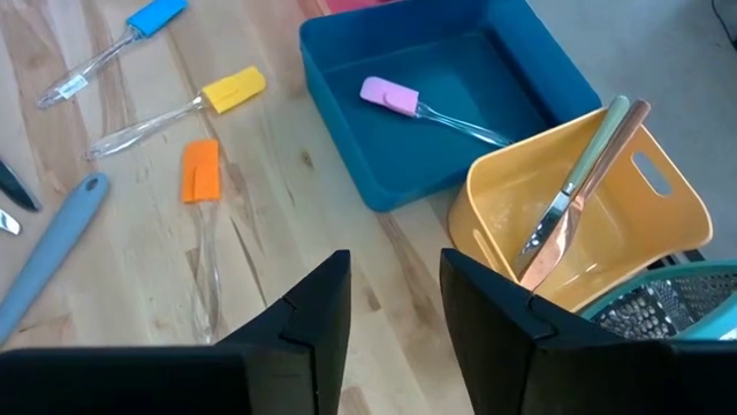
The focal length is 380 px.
[request] Taking the top-left corner as the origin, which would have the maximum y pixel coordinate, the pale green handle @ column 620, row 104 or the utensil @ column 73, row 218?
(1) the pale green handle
(2) the utensil
[reply] (2) the utensil
[request] If the pale green handle @ column 620, row 104 stays put and the utensil @ column 73, row 218 is nudged so they touch, which way is the utensil @ column 73, row 218 nudged, right or left, as the camera sees it?
(1) left
(2) right
[reply] (2) right
[request] A person stands opposite the camera, facing it. Is 'reach left from the knife @ column 21, row 196' the right advice for getting the pale green handle @ column 620, row 104?
(1) yes
(2) no
[reply] (1) yes
[request] Coming at the knife @ column 21, row 196 from the side nearest the gripper: is that from the right or left in the image?
(1) right
(2) left
[reply] (1) right
